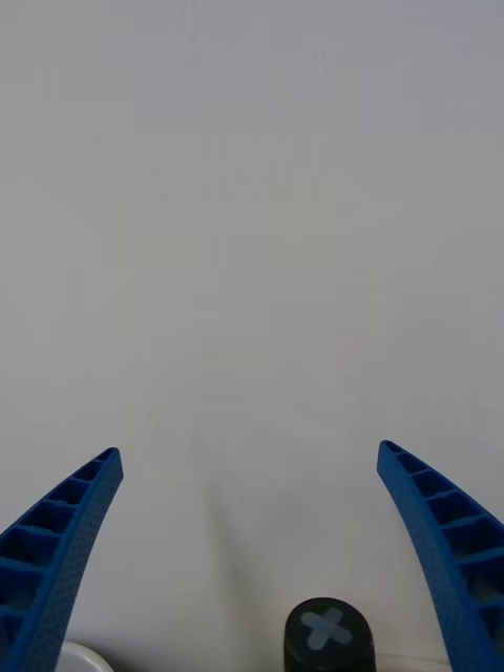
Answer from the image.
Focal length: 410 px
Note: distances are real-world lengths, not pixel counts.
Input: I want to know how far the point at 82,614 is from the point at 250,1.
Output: around 37.0 centimeters
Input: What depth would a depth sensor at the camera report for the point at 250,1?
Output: around 22.4 centimeters
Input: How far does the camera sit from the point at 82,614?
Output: around 24.9 centimeters
